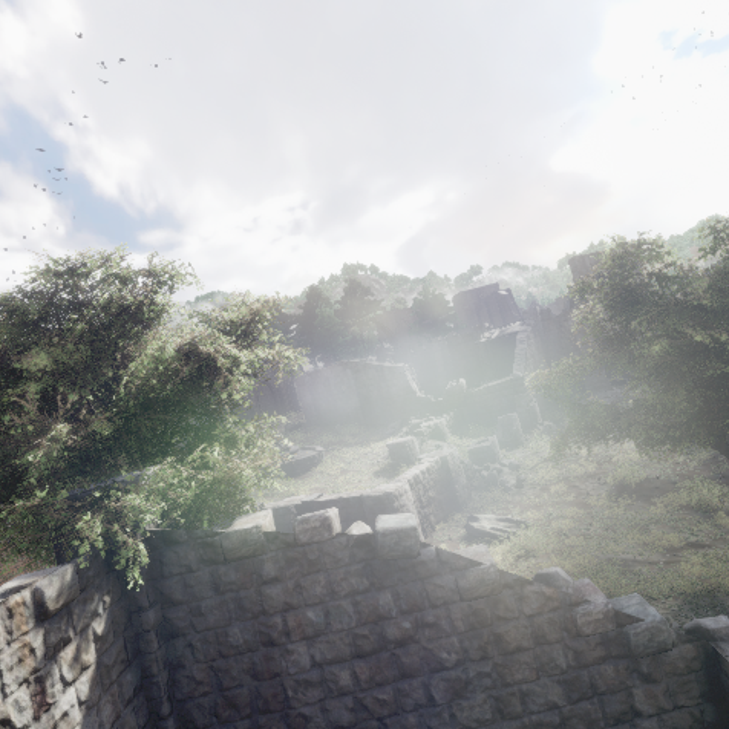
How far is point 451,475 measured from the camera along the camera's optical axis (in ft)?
69.9

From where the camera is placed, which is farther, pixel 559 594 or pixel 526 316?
pixel 526 316

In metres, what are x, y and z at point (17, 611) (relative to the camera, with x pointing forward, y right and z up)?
(6.15, -4.02, -2.88)

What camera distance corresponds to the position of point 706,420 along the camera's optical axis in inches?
444

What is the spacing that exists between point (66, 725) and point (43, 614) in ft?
4.58

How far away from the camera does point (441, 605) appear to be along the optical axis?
8.02m

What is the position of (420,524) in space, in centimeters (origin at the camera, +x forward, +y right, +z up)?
(1907, 223, -612)

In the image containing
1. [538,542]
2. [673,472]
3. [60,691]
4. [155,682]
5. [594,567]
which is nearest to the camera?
[60,691]

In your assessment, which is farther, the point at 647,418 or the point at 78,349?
the point at 647,418

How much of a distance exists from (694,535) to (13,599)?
1791cm

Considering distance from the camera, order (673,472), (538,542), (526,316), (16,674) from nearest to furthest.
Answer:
(16,674), (538,542), (673,472), (526,316)

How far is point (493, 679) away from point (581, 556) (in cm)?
884

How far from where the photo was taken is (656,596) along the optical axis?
495 inches

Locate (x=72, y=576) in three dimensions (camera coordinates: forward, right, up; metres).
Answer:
(6.95, -3.85, -2.81)

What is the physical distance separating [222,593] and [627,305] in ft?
39.6

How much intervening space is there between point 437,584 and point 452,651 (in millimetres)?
1056

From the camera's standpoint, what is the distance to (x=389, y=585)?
8.08 m

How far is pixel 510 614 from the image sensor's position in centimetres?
795

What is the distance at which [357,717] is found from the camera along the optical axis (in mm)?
8060

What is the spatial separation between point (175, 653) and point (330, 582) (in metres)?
2.71

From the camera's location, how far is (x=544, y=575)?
8.25 metres

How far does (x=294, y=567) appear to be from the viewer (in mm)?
8209

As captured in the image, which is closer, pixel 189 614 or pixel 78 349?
pixel 189 614
